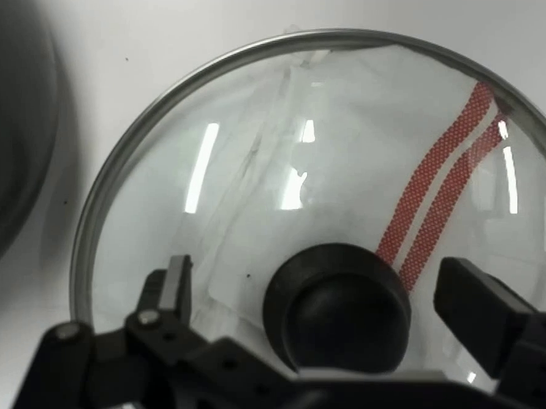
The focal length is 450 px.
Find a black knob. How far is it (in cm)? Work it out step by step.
Location: (343, 319)
Edge pixels: (263, 303), (411, 311)
Span in pixels = √((411 - 263)² + (311 - 303)²) = 148 px
Physical span ≈ 6.0 cm
Distance = focal length · physical span / span in pixels = 450 · 6.0 / 148 = 18.2 cm
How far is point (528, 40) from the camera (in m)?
0.247
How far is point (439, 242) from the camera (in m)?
0.206
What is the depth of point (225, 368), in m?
0.090
